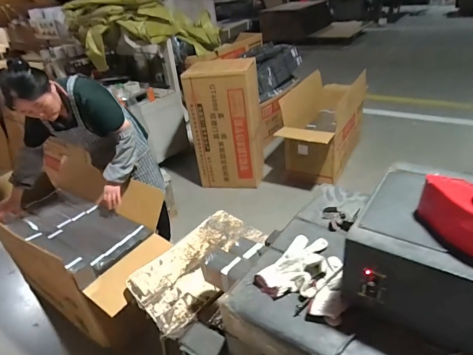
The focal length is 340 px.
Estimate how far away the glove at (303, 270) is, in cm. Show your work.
Opposite edges: (270, 296), (328, 242)
Actual size: about 18.5 cm
Size in the image = sqrt((328 - 270)^2 + (296 - 242)^2) = 79 px
Depth = focal length * actual size / size in the image = 340 * 18.5 / 79 = 79.6 cm
